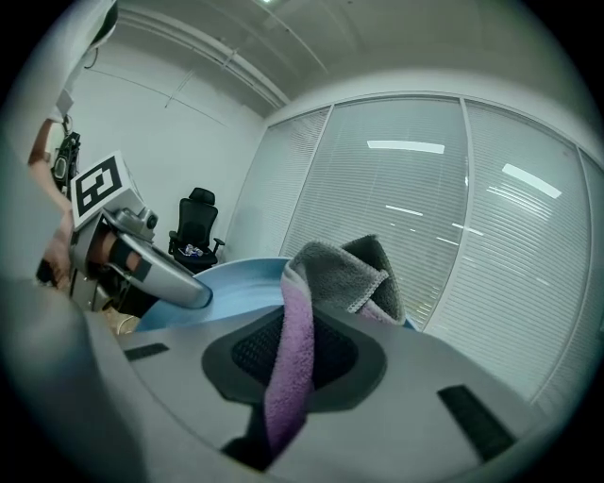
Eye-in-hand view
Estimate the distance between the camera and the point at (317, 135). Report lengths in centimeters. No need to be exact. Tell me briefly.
Looks like 107 centimetres.
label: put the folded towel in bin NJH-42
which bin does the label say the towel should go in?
bin NJH-42
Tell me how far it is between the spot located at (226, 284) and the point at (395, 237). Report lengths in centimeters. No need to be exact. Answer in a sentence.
I'd say 77 centimetres.
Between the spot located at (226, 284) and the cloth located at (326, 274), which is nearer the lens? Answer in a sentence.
The closer one is the cloth.
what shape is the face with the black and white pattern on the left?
it's a square.
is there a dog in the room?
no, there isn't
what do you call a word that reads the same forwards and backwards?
it's called a palindrome.
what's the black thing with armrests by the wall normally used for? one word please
sitting
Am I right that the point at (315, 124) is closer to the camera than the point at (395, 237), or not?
nope
